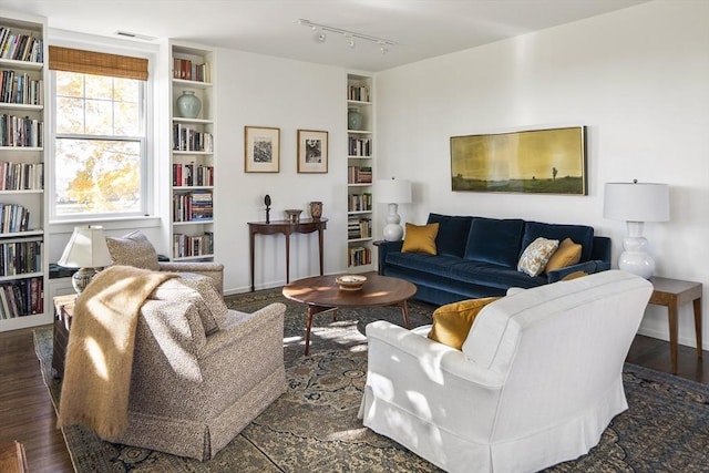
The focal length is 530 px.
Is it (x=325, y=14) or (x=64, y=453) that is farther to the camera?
(x=325, y=14)

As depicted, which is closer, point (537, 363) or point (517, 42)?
point (537, 363)

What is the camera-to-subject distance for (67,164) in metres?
5.03

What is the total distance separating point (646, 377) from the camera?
339cm

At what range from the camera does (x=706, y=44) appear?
3.81 meters

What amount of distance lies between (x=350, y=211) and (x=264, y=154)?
1.42 meters

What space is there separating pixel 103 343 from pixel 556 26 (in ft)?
14.6

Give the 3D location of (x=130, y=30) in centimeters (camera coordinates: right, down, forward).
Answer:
(-207, -191, 489)

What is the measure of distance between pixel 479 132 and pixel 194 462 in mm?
4287

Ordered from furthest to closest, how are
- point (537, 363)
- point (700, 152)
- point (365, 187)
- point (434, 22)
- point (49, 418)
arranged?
point (365, 187) → point (434, 22) → point (700, 152) → point (49, 418) → point (537, 363)

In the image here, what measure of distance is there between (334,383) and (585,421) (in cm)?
145

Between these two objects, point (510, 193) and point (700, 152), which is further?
point (510, 193)

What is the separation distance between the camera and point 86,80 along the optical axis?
5098mm

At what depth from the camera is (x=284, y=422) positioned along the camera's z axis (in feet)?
9.09

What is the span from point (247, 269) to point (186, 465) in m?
3.62

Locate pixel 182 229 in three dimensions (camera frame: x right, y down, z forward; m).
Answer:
(-1.84, -0.07, 5.64)

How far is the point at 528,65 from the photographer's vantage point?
5.02 m

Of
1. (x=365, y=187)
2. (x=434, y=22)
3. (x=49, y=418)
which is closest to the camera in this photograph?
(x=49, y=418)

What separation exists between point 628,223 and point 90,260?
372 cm

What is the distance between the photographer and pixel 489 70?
539cm

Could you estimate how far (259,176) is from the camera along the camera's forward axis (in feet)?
19.5

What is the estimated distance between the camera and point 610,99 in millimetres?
4398

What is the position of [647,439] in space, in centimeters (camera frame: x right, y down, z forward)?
(144, 100, 260)
